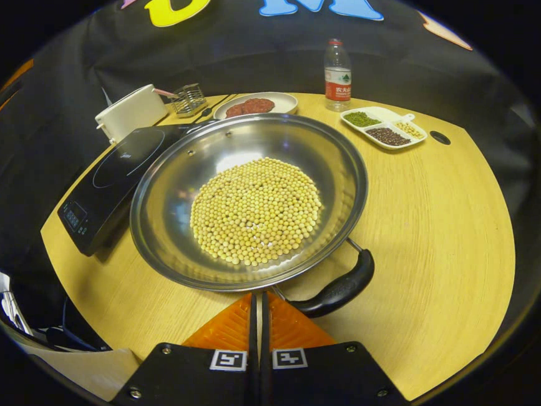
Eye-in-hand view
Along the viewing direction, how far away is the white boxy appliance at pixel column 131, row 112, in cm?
44.4
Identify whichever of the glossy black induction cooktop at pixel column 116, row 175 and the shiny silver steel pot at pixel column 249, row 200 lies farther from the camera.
glossy black induction cooktop
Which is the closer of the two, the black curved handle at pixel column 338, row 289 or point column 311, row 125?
black curved handle at pixel column 338, row 289
